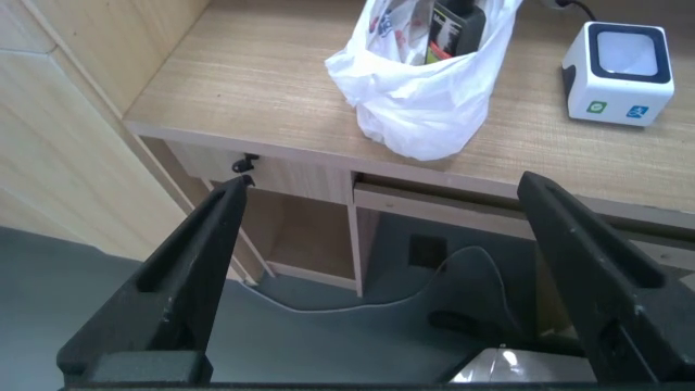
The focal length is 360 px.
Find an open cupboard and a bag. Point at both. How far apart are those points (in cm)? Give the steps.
Open cupboard: at (304, 239), depth: about 99.9 cm
Bag: at (428, 71), depth: about 32.5 cm
Difference in the image plane: about 29.1 cm
Depth difference = 99.9 - 32.5 = 67.4 cm
Total distance = sqrt(difference in the image plane^2 + depth difference^2) = sqrt(29.1^2 + 67.4^2) = 73.4 cm
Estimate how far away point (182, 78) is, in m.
0.511
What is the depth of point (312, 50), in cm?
53.1
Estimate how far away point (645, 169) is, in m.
0.406
